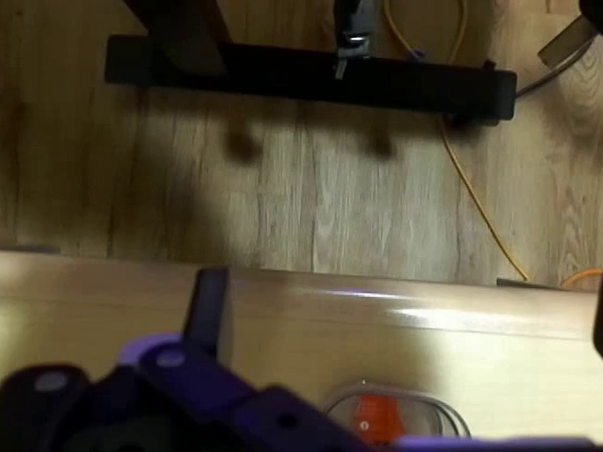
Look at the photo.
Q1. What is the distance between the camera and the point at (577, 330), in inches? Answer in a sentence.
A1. The depth at the point at (577, 330) is 15.6 inches.

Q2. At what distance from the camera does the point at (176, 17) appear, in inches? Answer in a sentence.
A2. The picture puts the point at (176, 17) at a depth of 29.5 inches.

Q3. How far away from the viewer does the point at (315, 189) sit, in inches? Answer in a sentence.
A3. Measured from the camera, the point at (315, 189) is 46.2 inches away.

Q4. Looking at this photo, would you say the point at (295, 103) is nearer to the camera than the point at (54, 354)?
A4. no

